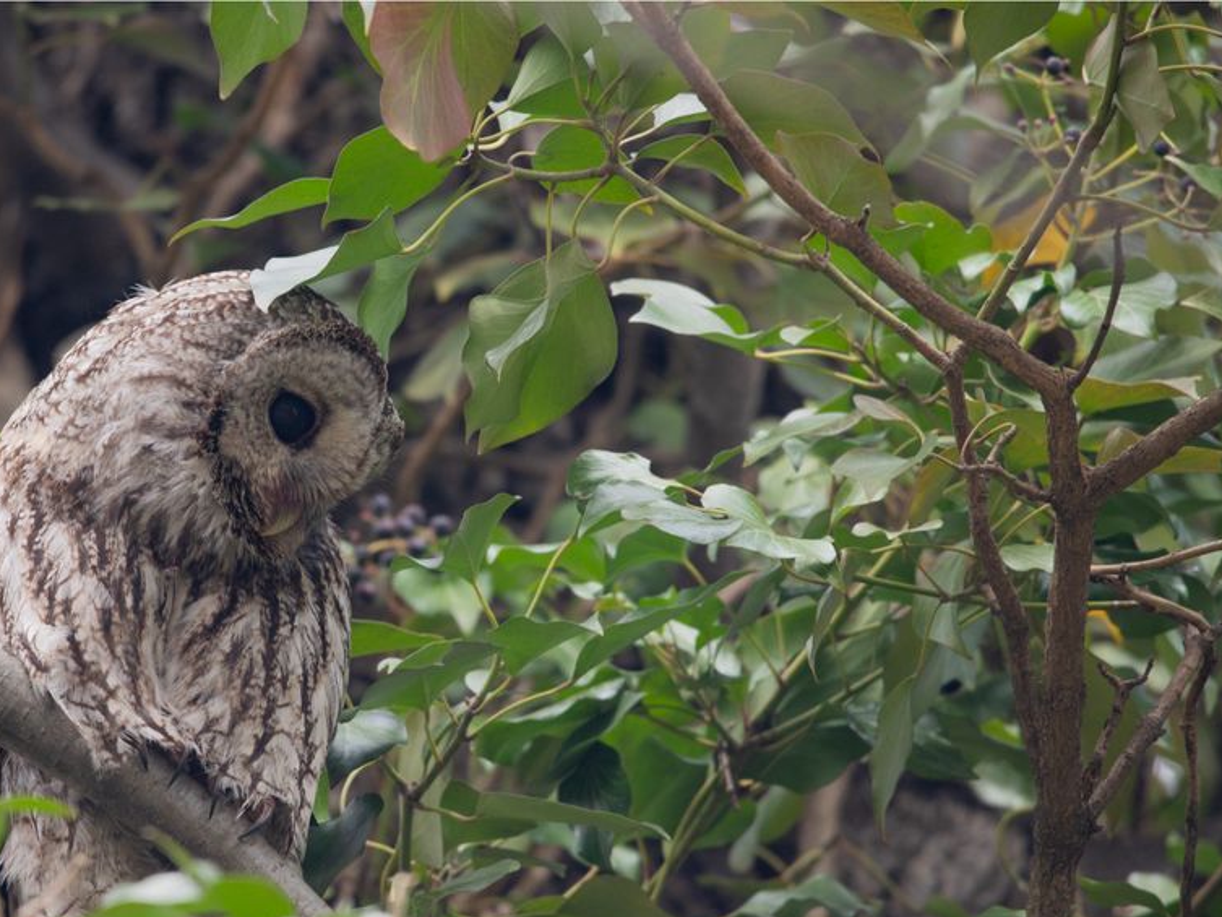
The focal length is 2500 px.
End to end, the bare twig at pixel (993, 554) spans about 0.17 metres.
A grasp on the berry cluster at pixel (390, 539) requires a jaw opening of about 0.04 metres.
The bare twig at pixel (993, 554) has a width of 0.01 metres.
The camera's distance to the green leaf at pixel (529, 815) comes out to 1.05 metres.
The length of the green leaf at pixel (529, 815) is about 0.09 metres.
